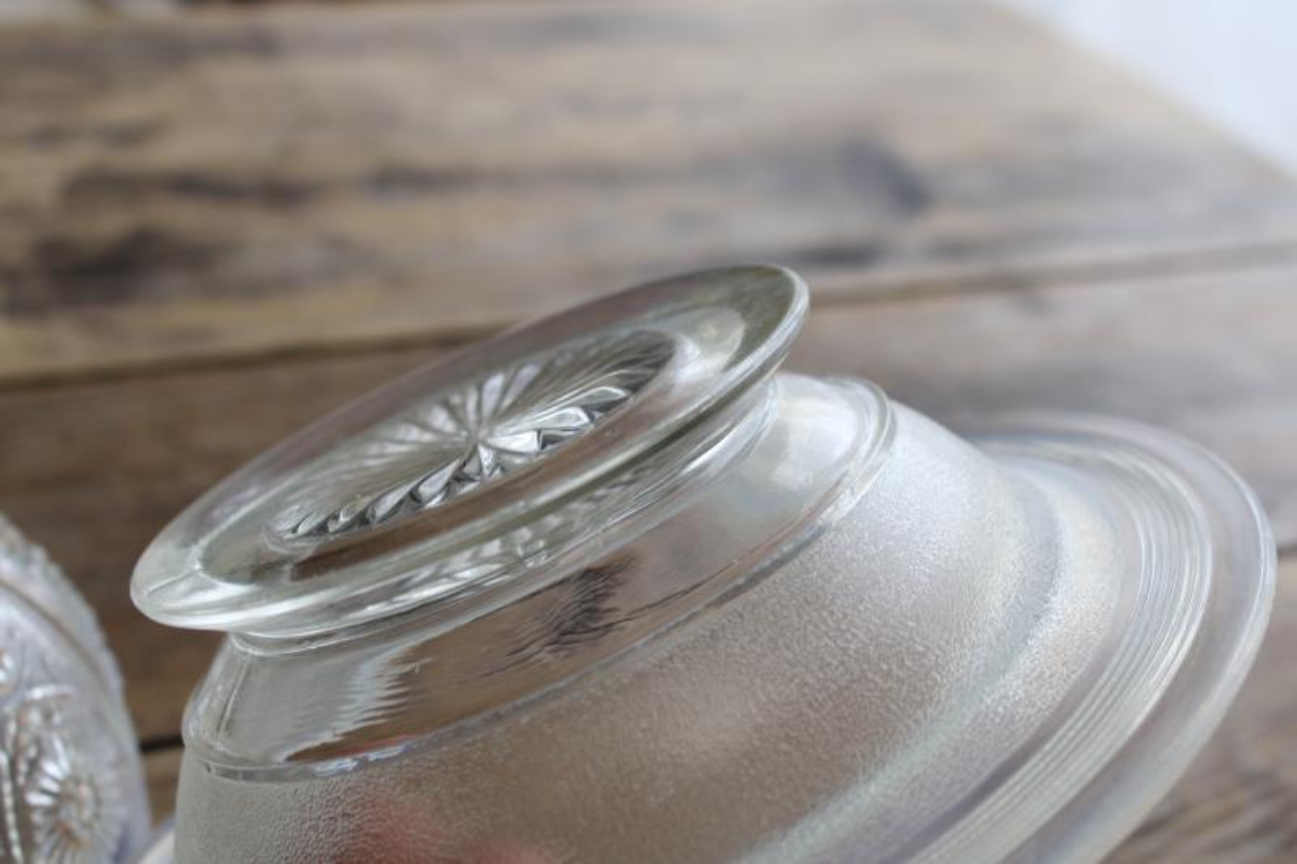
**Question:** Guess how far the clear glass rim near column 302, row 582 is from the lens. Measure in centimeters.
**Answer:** About 24.7 cm.

